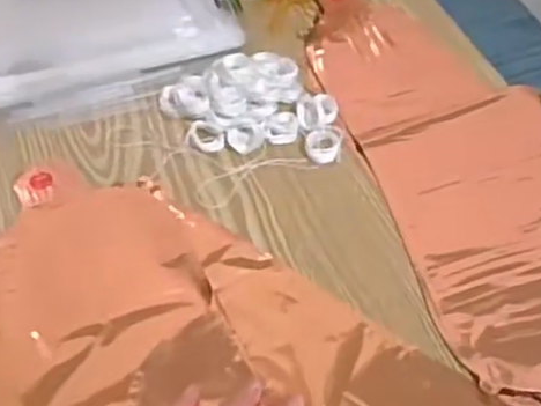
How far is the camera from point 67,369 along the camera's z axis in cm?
46.7

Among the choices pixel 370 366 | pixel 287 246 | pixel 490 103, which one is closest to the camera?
pixel 370 366

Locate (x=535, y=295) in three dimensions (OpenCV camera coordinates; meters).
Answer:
(0.172, 0.060, 0.481)

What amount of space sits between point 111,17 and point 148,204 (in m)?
0.196

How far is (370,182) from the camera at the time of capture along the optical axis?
0.548 metres

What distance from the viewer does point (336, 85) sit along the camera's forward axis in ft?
2.001

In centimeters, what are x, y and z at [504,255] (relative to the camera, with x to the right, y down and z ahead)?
(15.7, 3.5, 49.9)

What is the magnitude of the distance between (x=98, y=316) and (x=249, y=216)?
0.384 feet

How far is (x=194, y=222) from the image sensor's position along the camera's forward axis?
525 millimetres

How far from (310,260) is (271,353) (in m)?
0.072

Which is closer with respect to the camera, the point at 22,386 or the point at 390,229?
the point at 22,386

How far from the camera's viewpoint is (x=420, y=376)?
446 millimetres

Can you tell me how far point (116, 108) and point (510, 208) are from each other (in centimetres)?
30.4

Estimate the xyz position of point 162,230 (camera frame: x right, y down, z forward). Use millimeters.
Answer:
(-71, 18, 521)

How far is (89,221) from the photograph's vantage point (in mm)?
530

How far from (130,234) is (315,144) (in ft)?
0.480

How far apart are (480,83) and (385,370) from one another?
0.867 ft

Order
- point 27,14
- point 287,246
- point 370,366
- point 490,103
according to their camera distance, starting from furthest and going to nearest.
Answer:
point 27,14 → point 490,103 → point 287,246 → point 370,366

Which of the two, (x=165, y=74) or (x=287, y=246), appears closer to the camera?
(x=287, y=246)

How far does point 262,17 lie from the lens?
657 millimetres

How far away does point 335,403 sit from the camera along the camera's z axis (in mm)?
444

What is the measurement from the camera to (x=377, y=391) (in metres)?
0.445
